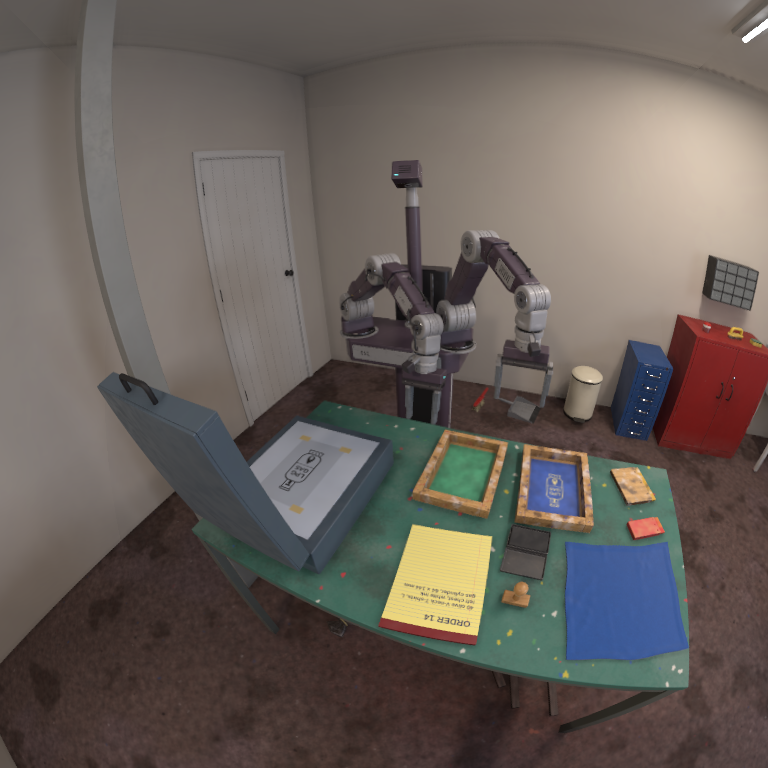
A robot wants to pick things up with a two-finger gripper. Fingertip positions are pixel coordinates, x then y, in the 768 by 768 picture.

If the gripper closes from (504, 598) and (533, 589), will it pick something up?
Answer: Yes

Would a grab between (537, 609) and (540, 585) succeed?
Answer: No

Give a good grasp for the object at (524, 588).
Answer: [[504, 585], [533, 599]]

